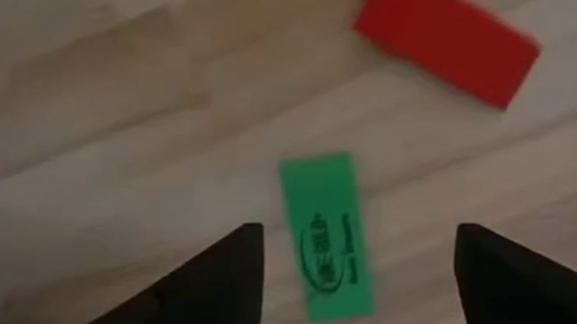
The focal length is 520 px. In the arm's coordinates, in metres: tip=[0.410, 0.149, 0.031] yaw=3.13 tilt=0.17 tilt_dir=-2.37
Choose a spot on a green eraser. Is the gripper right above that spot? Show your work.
Green eraser: pixel (318, 180)
Where the gripper would land: (340, 200)
Gap right in the picture ~ -0.006 m
Gap up in the picture ~ 0.006 m
Picture right, in the arm's axes = (cos(yaw), sin(yaw)) = (cos(3.13), sin(3.13)) = (-1.000, 0.012)
Picture up, in the arm's axes = (-sin(yaw), cos(yaw)) = (-0.012, -1.000)
Move = gap right * picture right + gap up * picture up = -0.006 * (-1.000, 0.012) + 0.006 * (-0.012, -1.000) = (0.006, -0.006) m
Target = tip + move = (0.410, 0.149) + (0.006, -0.006) = (0.416, 0.143) m
Length of the move = sqrt(0.006**2 + (-0.006)**2) = 0.008 m
Lined up (within 0.02 m)? 0.008 < 0.02, so yes
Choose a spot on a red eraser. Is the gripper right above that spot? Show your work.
Red eraser: pixel (431, 27)
Where the gripper would land: (340, 200)
Gap right in the picture ~ 0.022 m
Gap up in the picture ~ 0.046 m
Picture right, in the arm's axes = (cos(yaw), sin(yaw)) = (cos(3.13), sin(3.13)) = (-1.000, 0.012)
Picture up, in the arm's axes = (-sin(yaw), cos(yaw)) = (-0.012, -1.000)
Move = gap right * picture right + gap up * picture up = 0.022 * (-1.000, 0.012) + 0.046 * (-0.012, -1.000) = (-0.023, -0.046) m
Target = tip + move = (0.410, 0.149) + (-0.023, -0.046) = (0.387, 0.103) m
Length of the move = sqrt((-0.023)**2 + (-0.046)**2) = 0.051 m
Lined up (within 0.02 m)? 0.051 >= 0.02, so no
